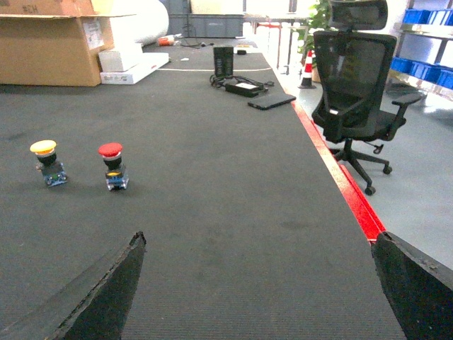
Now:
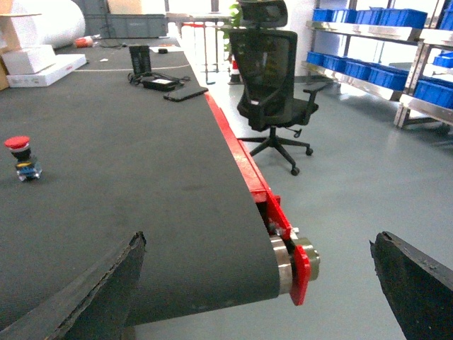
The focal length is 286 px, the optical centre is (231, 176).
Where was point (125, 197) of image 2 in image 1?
[217, 227]
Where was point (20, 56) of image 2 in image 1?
[113, 54]
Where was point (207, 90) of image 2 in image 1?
[294, 98]
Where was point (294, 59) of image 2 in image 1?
[387, 67]
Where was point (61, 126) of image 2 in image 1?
[146, 129]
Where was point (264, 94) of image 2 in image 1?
[346, 103]
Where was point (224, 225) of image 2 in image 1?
[341, 287]
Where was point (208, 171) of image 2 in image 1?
[309, 203]
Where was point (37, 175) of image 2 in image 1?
[124, 185]
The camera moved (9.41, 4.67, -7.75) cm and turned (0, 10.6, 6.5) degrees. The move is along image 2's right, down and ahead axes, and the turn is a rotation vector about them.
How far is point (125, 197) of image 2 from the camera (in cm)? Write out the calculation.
In image 1: (217, 227)
Lens distortion: small
Corrected for the turn = (217, 227) rotated by (0, -10.6, -6.5) degrees = (169, 233)
Parallax in x = 169 − 125 = 44 px
Pixels from centre = 169 − 231 = -62 px
Depth = (focal length × move right − pixels from centre × move ahead) ÷ parallax = (286 × 9.41 − (-62) × (-7.75)) ÷ 44 = (2691.26 − 480.5) ÷ 44 = 2210.76 ÷ 44 = 50.2 cm
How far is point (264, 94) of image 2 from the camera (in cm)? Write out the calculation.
In image 1: (346, 103)
Lens distortion: small
Corrected for the turn = (346, 103) rotated by (0, -10.6, -6.5) degrees = (280, 98)
Parallax in x = 280 − 264 = 16 px
Pixels from centre = 280 − 231 = 49 px
Depth = (focal length × move right − pixels from centre × move ahead) ÷ parallax = (286 × 9.41 − 49 × (-7.75)) ÷ 16 = (2691.26 − (-379.75)) ÷ 16 = 3071.01 ÷ 16 = 191.9 cm
